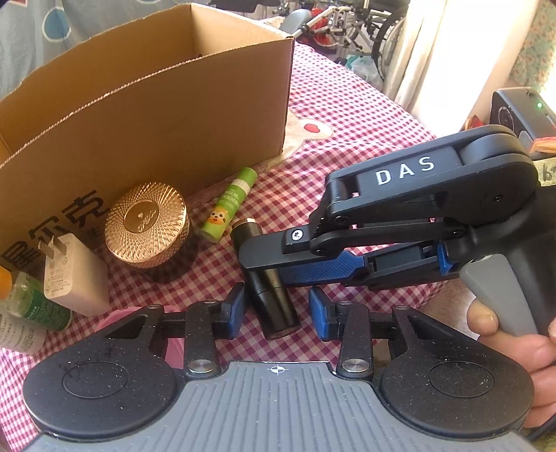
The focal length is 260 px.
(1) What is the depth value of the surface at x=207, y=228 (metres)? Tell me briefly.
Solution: The estimated depth of the surface at x=207, y=228 from the camera is 0.171 metres.
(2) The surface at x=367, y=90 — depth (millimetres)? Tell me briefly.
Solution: The estimated depth of the surface at x=367, y=90 from the camera is 309 millimetres.
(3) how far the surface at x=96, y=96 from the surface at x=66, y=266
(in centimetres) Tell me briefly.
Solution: The Euclidean distance from the surface at x=96, y=96 to the surface at x=66, y=266 measures 24.5 centimetres.
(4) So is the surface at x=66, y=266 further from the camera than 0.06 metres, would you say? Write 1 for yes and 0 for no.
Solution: 1
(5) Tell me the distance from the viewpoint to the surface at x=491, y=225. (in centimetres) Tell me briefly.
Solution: The surface at x=491, y=225 appears at a camera distance of 8.4 centimetres.
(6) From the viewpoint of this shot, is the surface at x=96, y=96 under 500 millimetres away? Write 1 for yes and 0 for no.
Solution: 1
